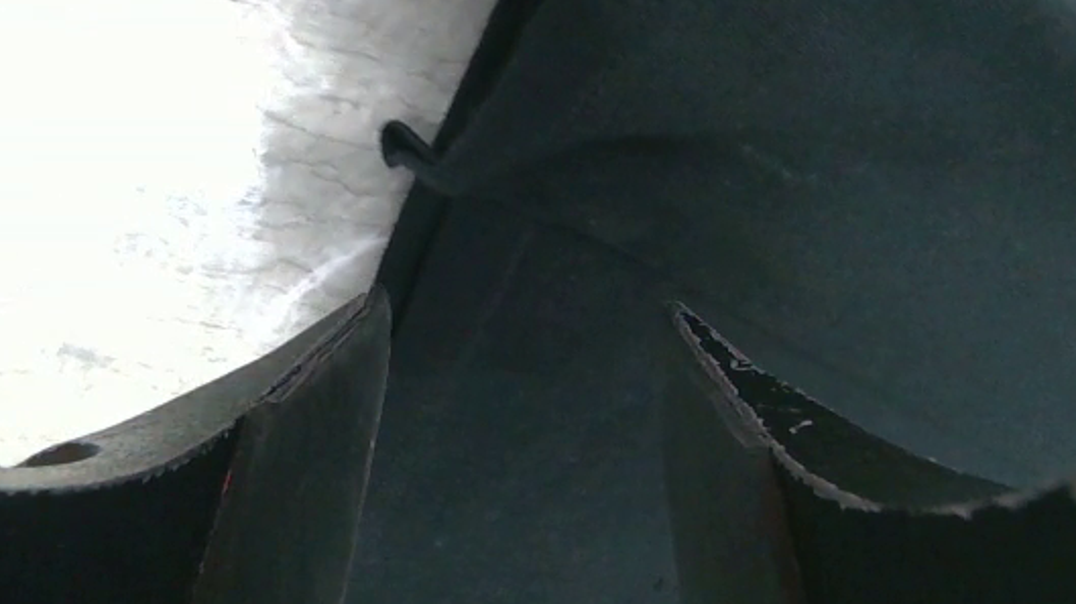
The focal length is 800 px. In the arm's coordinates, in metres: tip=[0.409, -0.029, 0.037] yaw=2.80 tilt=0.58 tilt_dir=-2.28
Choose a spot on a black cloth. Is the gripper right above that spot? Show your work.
Black cloth: pixel (778, 92)
Spot straight below the gripper: (501, 271)
Error right in the picture ≈ 0.056 m
Error up in the picture ≈ 0.037 m
Picture right, in the arm's axes = (cos(yaw), sin(yaw)) = (cos(2.80), sin(2.80)) = (-0.942, 0.335)
Picture up, in the arm's axes = (-sin(yaw), cos(yaw)) = (-0.335, -0.942)
Move = error right · picture right + error up · picture up = 0.056 · (-0.942, 0.335) + 0.037 · (-0.335, -0.942) = (-0.065, -0.016) m
New position = tip + move = (0.409, -0.029) + (-0.065, -0.016) = (0.344, -0.045) m
Length of the move = √((-0.065)² + (-0.016)²) = 0.067 m
Lined up (within 0.02 m)? 0.067 ≥ 0.02, so no
